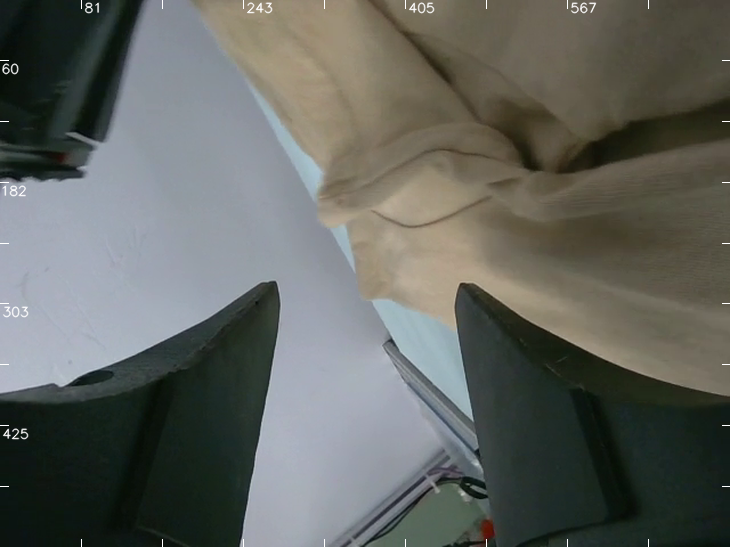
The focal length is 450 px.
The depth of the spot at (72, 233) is 0.43 meters.
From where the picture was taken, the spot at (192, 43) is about 0.44 meters away.
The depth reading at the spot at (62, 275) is 0.43 meters.
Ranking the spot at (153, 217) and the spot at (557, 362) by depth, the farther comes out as the spot at (153, 217).
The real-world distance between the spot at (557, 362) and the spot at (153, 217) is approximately 0.46 meters.
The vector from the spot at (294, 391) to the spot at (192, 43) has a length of 0.42 meters.
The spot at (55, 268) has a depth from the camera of 0.43 meters.
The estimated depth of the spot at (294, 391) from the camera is 0.58 meters.
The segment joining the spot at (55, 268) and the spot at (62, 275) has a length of 0.01 meters.
